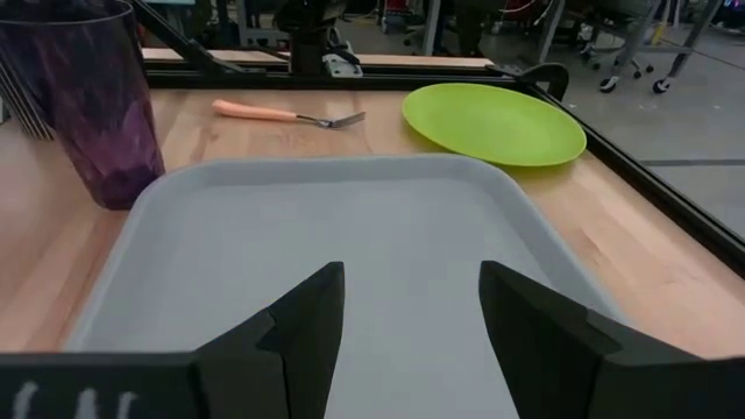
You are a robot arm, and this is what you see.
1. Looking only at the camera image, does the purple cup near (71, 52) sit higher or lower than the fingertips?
Higher
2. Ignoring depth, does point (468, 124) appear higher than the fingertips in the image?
Yes
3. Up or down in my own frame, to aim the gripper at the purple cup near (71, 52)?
Up
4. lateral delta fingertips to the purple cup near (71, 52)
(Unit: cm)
Left 21.6 cm
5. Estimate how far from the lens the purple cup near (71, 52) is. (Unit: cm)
25.3 cm
